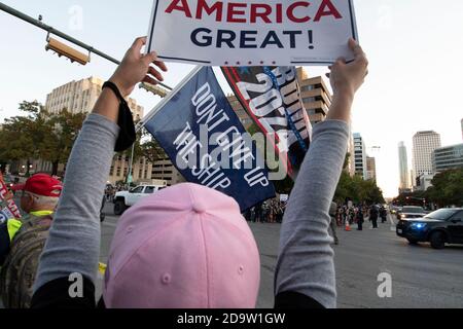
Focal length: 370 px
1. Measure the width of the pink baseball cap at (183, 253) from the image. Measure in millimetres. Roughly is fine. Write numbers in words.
One hundred seventy-one millimetres.
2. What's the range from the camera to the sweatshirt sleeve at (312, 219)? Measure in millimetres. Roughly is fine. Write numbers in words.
Six hundred sixty-four millimetres.
